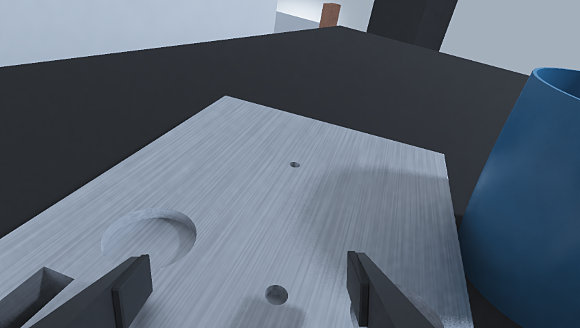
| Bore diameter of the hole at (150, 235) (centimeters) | 3.4 |
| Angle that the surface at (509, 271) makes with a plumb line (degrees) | 5 |
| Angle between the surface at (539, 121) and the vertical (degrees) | 0 |
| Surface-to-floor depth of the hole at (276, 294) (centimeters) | 0.5 |
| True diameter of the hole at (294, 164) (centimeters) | 0.6 |
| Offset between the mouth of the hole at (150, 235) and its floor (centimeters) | 0.6 |
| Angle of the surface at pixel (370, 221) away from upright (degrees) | 90 |
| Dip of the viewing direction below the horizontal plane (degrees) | 31 |
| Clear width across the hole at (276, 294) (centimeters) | 0.8 |
